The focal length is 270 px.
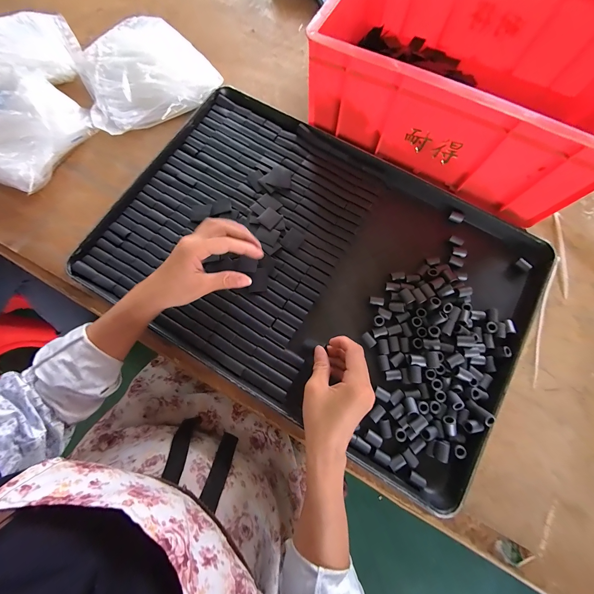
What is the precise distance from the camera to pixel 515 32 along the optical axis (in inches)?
16.34

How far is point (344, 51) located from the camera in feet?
1.021

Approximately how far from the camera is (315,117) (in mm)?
418

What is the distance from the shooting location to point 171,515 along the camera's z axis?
8.56 inches

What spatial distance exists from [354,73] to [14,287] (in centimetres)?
95.9

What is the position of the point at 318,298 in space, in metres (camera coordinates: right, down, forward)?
(0.029, 0.002, 0.363)

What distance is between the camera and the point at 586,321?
37.6 cm

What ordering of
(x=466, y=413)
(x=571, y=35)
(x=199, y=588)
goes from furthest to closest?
(x=571, y=35) → (x=466, y=413) → (x=199, y=588)

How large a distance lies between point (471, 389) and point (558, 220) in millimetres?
307

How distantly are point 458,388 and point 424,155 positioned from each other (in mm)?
323

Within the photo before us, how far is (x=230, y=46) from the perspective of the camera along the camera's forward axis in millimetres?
509

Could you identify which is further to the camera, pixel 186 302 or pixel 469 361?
pixel 469 361

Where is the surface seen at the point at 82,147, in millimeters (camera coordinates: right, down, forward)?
(-357, -249, 441)

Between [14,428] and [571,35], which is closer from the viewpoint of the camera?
[14,428]

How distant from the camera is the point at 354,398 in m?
0.271

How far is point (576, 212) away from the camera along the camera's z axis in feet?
1.304

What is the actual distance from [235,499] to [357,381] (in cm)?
22.4

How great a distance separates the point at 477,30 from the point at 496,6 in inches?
1.34

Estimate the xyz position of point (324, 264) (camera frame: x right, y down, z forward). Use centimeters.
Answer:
(4.0, -4.6, 37.5)

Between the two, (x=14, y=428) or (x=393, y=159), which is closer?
(x=14, y=428)

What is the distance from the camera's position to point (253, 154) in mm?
424

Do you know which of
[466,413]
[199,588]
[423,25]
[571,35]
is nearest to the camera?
[199,588]

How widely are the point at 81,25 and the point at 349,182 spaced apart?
2.114 ft
